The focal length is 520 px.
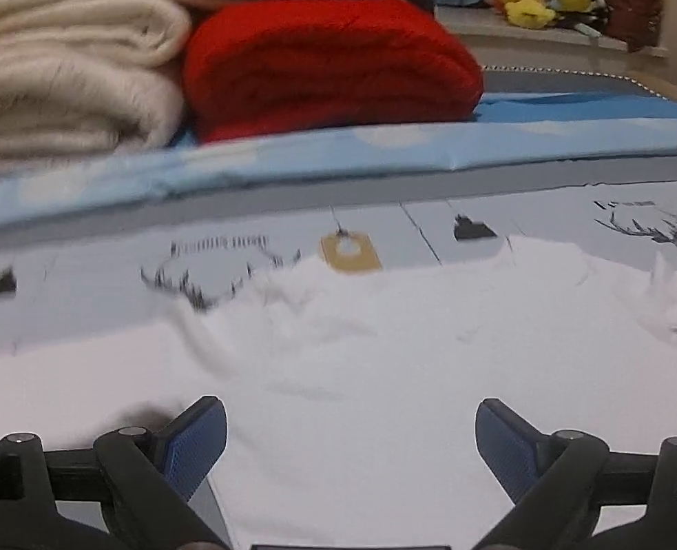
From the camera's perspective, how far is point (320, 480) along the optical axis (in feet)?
1.154

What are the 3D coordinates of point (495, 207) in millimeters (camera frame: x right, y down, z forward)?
(227, -98, 714)

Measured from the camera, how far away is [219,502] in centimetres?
33.8

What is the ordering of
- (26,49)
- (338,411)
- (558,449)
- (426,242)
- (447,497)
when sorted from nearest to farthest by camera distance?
(558,449) < (447,497) < (338,411) < (426,242) < (26,49)

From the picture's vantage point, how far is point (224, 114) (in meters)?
0.912

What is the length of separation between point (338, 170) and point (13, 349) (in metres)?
0.540

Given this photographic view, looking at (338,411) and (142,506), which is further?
(338,411)

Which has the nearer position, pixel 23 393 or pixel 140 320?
pixel 23 393

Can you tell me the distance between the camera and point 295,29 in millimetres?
822

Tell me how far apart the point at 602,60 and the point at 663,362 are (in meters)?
1.467

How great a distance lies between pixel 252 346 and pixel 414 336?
0.507ft

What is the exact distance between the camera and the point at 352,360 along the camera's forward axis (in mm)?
460

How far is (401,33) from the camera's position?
2.824 feet

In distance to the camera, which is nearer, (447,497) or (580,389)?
(447,497)

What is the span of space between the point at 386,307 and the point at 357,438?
0.570 ft

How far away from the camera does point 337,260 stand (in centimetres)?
60.2

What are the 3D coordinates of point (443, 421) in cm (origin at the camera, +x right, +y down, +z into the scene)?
(8.4, 11.7, 39.3)

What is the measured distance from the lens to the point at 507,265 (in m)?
0.587

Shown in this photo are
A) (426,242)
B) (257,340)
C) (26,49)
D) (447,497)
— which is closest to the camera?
(447,497)

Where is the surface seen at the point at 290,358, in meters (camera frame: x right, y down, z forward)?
(-0.044, 0.077, 0.464)

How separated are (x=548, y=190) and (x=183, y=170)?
58.5cm

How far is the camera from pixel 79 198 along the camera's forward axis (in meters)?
0.746

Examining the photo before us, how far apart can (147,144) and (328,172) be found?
0.334 metres
